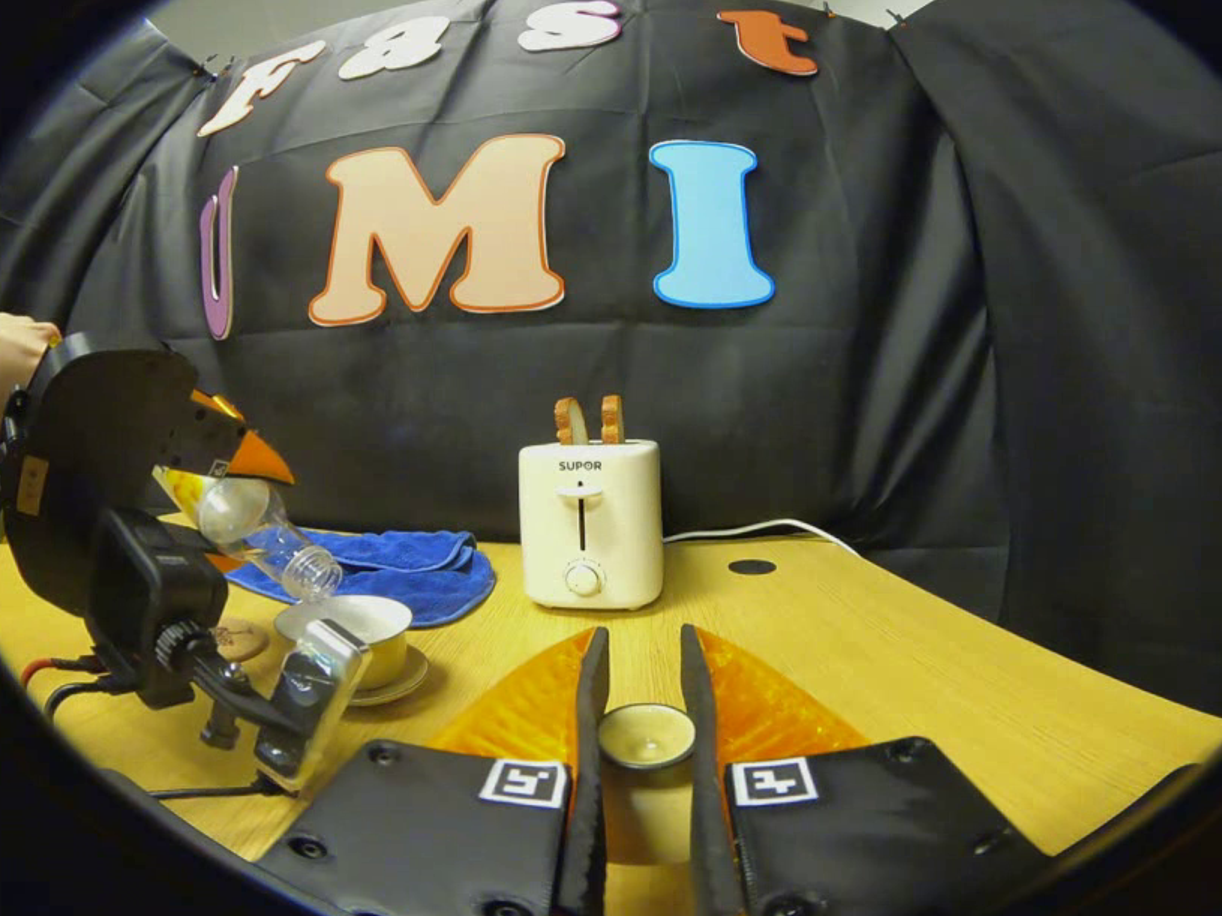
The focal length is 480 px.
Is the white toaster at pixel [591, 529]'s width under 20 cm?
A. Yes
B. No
A
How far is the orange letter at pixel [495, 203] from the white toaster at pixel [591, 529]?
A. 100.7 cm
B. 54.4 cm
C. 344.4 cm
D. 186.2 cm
B
